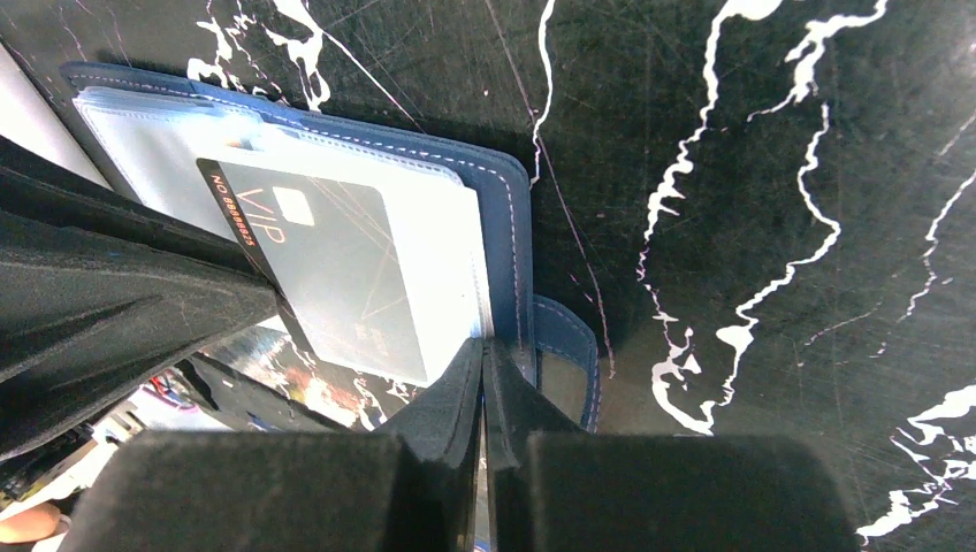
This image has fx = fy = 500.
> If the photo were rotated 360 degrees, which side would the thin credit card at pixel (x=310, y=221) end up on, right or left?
left
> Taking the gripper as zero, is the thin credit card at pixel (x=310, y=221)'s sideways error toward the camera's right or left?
left
